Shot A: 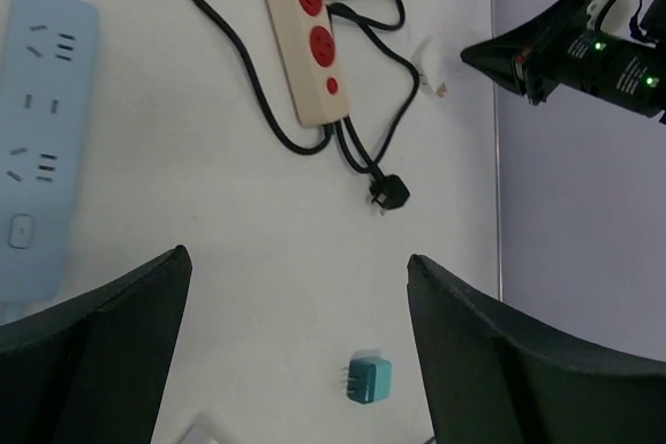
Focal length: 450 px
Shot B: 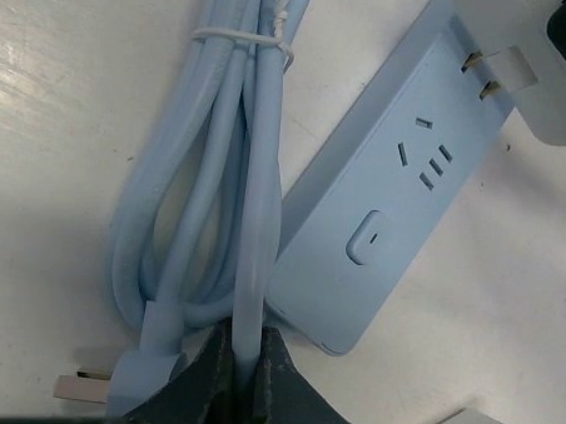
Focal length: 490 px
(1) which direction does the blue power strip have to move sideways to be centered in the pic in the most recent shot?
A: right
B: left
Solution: B
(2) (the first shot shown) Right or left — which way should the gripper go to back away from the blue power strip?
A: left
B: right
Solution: B
